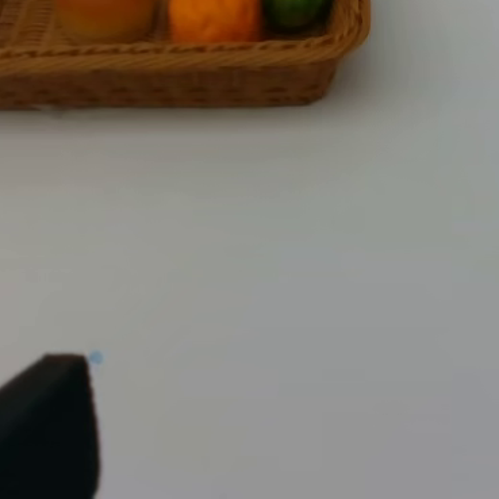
The tan basket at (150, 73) — how far ahead of the fingertips along the approach axis?
A. 38.1 cm
B. 78.8 cm
Answer:
A
Sideways move to line up with the tan basket, please.
A. right by 13.1 cm
B. left by 13.1 cm
Answer:
B
